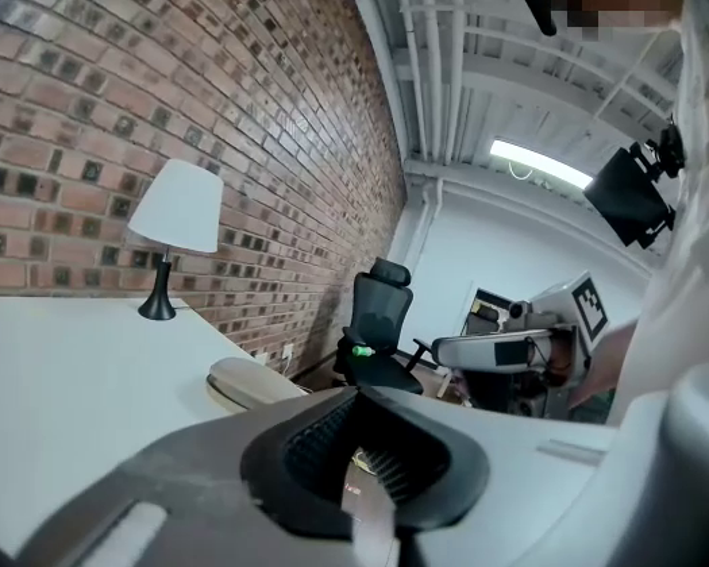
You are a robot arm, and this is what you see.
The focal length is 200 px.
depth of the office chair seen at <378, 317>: 59.4 in
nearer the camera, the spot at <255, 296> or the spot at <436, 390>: the spot at <255, 296>
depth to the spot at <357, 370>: 45.7 in
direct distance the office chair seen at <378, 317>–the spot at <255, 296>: 36.3 in
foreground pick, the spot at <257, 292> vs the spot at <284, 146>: the spot at <284, 146>
